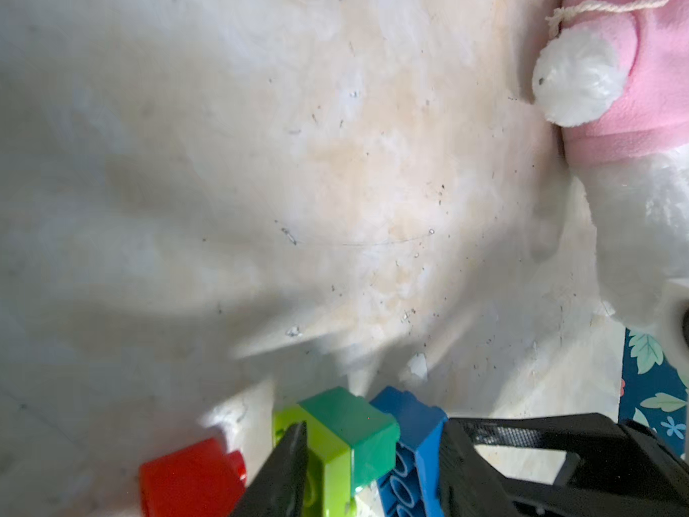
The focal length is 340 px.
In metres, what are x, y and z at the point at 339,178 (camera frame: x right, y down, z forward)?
(-0.001, -0.028, 0.125)

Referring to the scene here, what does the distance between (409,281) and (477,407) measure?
0.11 meters

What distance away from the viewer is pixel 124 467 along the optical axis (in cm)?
9.6

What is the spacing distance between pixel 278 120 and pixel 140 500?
0.355 ft

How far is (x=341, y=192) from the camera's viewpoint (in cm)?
12.6

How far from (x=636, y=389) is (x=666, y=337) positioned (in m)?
0.56

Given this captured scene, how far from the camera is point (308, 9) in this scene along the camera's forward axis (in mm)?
111

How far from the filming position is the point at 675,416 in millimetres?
468

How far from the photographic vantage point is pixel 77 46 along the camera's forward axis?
0.263 ft

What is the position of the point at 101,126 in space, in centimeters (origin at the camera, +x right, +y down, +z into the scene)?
(-5.6, -2.9, 8.4)

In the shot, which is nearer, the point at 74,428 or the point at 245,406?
the point at 74,428

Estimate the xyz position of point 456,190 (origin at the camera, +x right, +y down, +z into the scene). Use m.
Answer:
(0.059, -0.033, 0.170)

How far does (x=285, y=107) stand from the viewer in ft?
0.36

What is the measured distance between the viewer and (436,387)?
0.18 metres

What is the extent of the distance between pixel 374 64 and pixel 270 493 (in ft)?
0.43

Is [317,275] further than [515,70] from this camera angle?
No

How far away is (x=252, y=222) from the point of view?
0.11 m

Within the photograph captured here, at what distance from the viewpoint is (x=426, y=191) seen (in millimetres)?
155

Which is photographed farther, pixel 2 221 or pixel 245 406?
pixel 245 406

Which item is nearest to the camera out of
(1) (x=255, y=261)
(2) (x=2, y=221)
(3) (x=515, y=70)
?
(2) (x=2, y=221)

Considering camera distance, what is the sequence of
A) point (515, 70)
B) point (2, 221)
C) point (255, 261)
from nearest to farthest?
point (2, 221), point (255, 261), point (515, 70)

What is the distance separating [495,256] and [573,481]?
0.11 m

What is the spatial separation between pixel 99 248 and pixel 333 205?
6.8 centimetres
